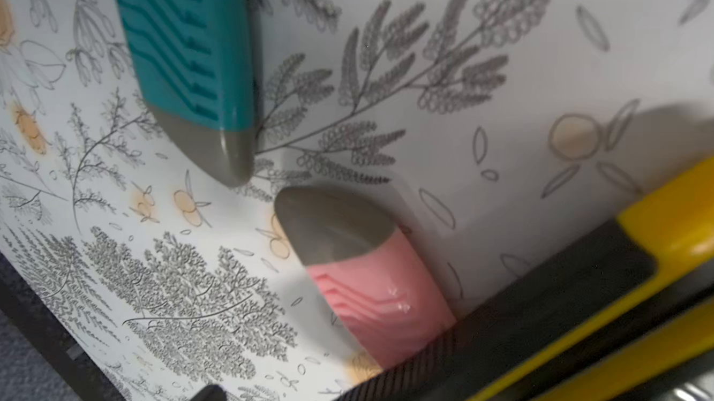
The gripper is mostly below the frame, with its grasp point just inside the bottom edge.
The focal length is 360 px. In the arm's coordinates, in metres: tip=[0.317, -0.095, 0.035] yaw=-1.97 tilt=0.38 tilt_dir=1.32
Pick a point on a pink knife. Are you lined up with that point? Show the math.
Pink knife: at (373, 286)
Where the gripper would land: (391, 398)
Gap right in the image: about -0.007 m
Gap up in the image: about 0.030 m
Image right, in the arm's axes = (cos(yaw), sin(yaw)) = (cos(-1.97), sin(-1.97)) = (-0.389, -0.921)
Image up, in the arm's axes = (-sin(yaw), cos(yaw)) = (0.921, -0.389)
Move = gap right * image right + gap up * image up = -0.007 * (-0.389, -0.921) + 0.030 * (0.921, -0.389) = (0.030, -0.005) m
Target = tip + move = (0.317, -0.095) + (0.030, -0.005) = (0.347, -0.100) m
Distance to move = sqrt(0.030^2 + (-0.005)^2) = 0.030 m
Lined up (within 0.02 m)? 0.030 >= 0.02, so no
